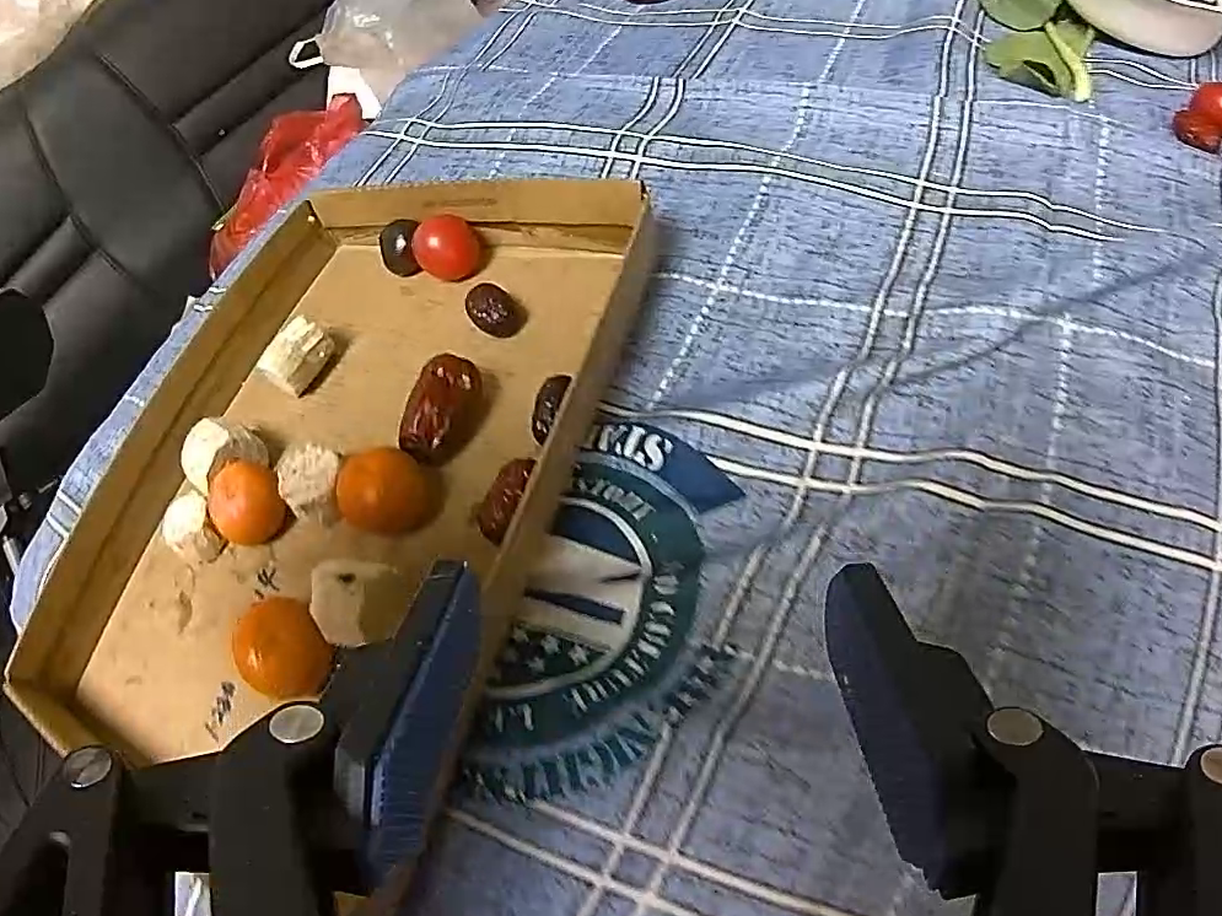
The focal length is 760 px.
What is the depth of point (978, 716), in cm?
7.9
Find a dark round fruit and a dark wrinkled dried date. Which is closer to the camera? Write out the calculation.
Dark round fruit: pixel (398, 238), depth: about 35.2 cm
Dark wrinkled dried date: pixel (507, 499), depth: about 24.8 cm
Comparison: 24.8 < 35.2
Closer to the camera: dark wrinkled dried date
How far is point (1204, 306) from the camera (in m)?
0.249
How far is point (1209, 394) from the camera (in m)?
0.228
